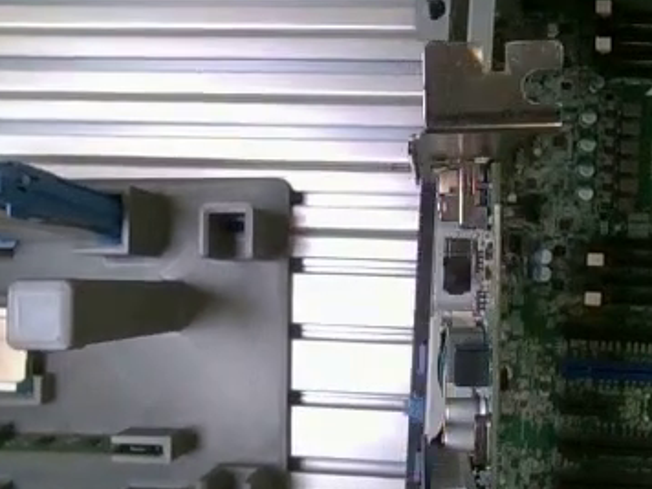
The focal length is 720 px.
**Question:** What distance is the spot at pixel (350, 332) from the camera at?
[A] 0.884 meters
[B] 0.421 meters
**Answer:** B

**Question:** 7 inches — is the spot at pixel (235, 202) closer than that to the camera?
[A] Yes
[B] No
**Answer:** B

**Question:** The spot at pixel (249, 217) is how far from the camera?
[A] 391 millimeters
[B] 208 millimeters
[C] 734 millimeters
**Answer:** A

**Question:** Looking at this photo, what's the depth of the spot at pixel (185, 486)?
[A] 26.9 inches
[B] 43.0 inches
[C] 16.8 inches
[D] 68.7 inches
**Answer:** C

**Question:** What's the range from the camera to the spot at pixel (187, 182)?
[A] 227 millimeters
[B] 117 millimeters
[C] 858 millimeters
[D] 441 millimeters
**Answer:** D

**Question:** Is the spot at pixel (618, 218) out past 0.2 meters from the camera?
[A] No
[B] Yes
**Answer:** B

